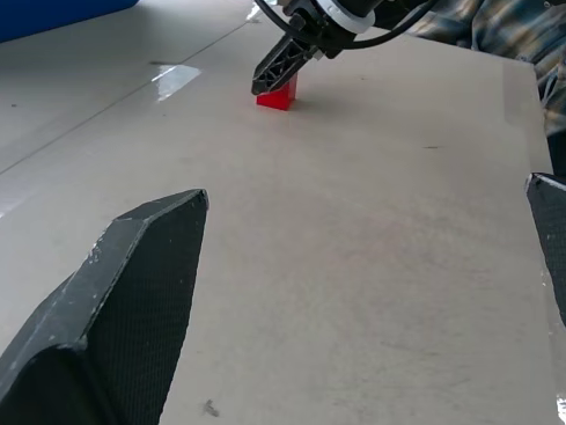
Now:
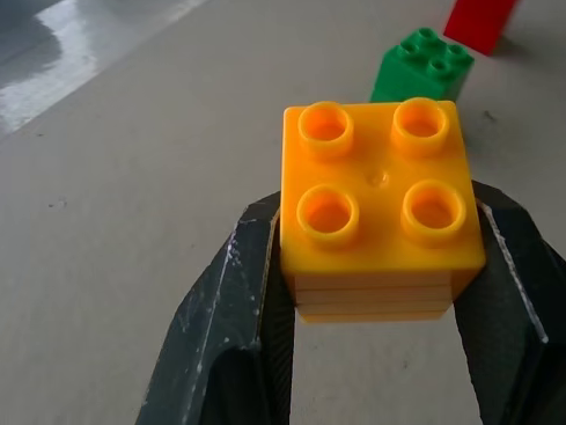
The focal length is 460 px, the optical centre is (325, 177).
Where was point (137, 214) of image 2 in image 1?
out of view
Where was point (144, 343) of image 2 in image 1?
out of view
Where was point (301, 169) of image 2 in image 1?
moved
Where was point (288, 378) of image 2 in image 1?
on the gripper
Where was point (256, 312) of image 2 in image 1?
on the gripper
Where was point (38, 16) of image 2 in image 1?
out of view
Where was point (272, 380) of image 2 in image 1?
on the gripper
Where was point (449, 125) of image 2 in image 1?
moved
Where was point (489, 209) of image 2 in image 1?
on the gripper
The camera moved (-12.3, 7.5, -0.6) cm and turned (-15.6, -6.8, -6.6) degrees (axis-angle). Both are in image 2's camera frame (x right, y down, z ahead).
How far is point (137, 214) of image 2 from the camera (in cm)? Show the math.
Same point in image 1: out of view, so can't triangulate
Estimated depth ~ 15.7 cm
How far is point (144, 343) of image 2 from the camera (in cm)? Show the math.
Same point in image 1: out of view, so can't triangulate
Estimated depth ~ 13.1 cm
